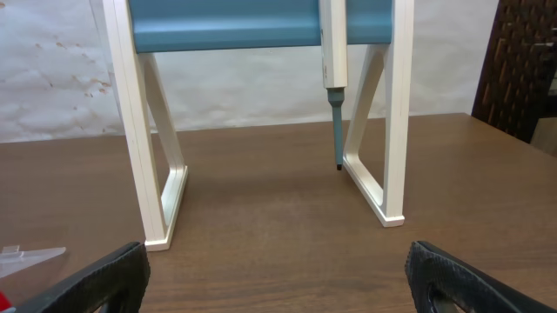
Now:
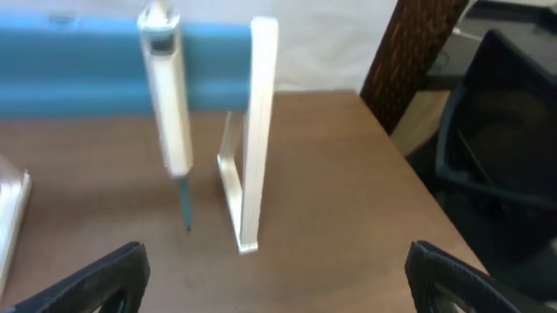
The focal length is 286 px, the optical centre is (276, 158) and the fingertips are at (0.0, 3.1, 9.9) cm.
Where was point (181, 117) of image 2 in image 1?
[344, 32]
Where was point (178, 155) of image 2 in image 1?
[342, 70]
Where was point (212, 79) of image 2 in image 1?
[363, 13]
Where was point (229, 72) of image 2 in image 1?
[376, 5]
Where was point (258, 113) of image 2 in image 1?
[401, 40]
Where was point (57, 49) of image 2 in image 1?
out of view
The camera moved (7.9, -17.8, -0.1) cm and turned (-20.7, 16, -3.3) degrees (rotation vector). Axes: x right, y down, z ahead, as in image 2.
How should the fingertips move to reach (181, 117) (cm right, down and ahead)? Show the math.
Same point in image 1: (344, 32)
Lens distortion: small
Corrected for the turn = (344, 32) rotated by (20.7, -16, 3.3) degrees = (281, -111)
Disparity in y = -111 - 117 = -228 px
Pixels from centre = -111 - 158 = -269 px
Depth = (focal length * move down - pixels from centre * move ahead) / disparity = (286 * (-17.8) - (-269) * (-0.1)) / (-228) = (-5090.8 - 26.9) / (-228) = -5117.7 / (-228) = 22.4 cm
Right of the camera = (x - centre x) * depth / focal length = (181 - 276) * 22.4 / 286 = -7.4 cm
Down from the camera = (y - centre y) * depth / focal length = (117 - 158) * 22.4 / 286 = -3.2 cm
From the fingertips = (right, down, depth) - fingertips = (-7.4, -3.2, 22.4) - (0.0, 3.1, 9.9) = (-7.4, -6.3, 12.5) cm
Is that point where the fingertips would close? no
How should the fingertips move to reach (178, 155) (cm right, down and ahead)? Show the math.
Same point in image 1: (342, 70)
Lens distortion: small
Corrected for the turn = (342, 70) rotated by (20.7, -16, 3.3) degrees = (274, -56)
Disparity in y = -56 - 155 = -211 px
Pixels from centre = -56 - 158 = -214 px
Depth = (focal length * move down - pixels from centre * move ahead) / disparity = (286 * (-17.8) - (-214) * (-0.1)) / (-211) = (-5090.8 - 21.4) / (-211) = -5112.2 / (-211) = 24.2 cm
Right of the camera = (x - centre x) * depth / focal length = (178 - 276) * 24.2 / 286 = -8.3 cm
Down from the camera = (y - centre y) * depth / focal length = (155 - 158) * 24.2 / 286 = -0.3 cm
From the fingertips = (right, down, depth) - fingertips = (-8.3, -0.3, 24.2) - (0.0, 3.1, 9.9) = (-8.3, -3.4, 14.3) cm
Is that point where the fingertips would close? no
